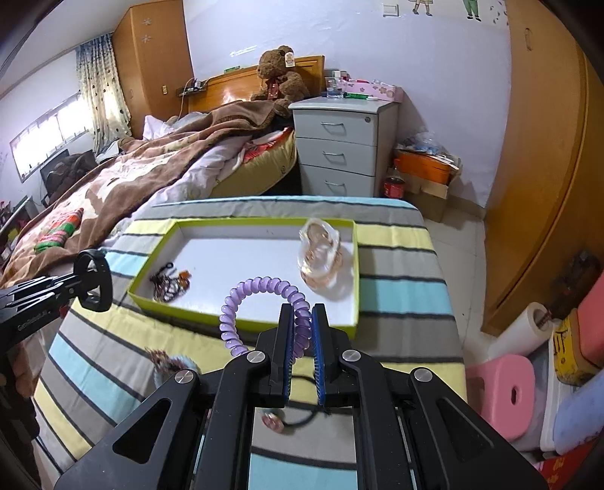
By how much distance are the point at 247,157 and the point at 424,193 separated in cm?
84.2

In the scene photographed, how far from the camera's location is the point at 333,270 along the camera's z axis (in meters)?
0.247

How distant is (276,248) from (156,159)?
110.3cm

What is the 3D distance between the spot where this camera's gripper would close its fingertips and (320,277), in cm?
10.8

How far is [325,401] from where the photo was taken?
0.212 ft

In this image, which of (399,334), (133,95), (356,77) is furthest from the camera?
(133,95)

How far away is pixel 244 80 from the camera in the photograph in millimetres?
1327

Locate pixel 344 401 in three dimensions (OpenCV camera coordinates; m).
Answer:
(0.015, 0.050, 0.065)

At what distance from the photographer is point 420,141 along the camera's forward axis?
100.9 centimetres

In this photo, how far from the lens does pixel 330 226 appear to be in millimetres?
280

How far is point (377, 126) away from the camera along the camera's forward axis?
0.777 metres

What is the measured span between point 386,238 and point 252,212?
0.222 m

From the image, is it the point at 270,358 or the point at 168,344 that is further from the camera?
the point at 168,344

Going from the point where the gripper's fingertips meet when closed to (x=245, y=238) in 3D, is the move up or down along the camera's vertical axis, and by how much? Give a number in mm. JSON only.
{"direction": "up", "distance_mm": 58}

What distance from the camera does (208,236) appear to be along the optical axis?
13.51 inches

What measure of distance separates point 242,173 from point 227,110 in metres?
0.470

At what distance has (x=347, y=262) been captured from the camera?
0.927 ft

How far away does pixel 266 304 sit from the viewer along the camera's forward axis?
0.249m

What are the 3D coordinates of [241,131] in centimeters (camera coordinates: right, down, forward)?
(-25.7, -52.7, 88.8)

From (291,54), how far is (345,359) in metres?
1.309

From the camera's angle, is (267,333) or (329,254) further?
(329,254)

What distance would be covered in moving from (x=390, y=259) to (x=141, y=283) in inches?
13.07

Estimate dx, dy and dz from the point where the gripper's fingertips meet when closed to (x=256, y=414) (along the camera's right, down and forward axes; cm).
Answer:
(-3.9, 10.4, 3.6)

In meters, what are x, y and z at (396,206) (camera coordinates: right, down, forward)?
(0.162, -0.079, 0.365)

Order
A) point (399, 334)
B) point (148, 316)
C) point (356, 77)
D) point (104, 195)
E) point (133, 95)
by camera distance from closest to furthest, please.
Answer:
point (399, 334) < point (148, 316) < point (104, 195) < point (356, 77) < point (133, 95)

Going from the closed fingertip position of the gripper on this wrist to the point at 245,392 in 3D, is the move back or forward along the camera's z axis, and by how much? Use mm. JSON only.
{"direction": "back", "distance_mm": 70}

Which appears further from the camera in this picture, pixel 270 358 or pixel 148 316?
pixel 148 316
